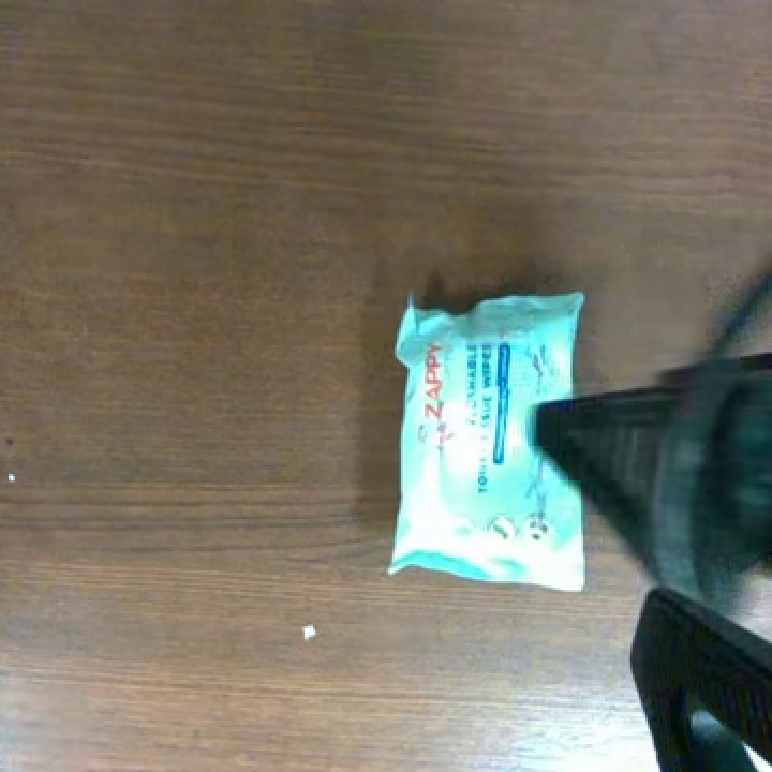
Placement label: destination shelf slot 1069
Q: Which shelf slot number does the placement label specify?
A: Slot 1069
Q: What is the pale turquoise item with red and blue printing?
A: A packet of wipes
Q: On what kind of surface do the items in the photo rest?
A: They rest on a brown surface with a wood-grain pattern.
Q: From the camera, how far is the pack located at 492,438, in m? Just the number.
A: 0.280
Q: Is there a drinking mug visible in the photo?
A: No, there is no drinking mug visible in the photo.
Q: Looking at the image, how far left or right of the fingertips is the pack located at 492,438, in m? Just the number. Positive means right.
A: 0.079
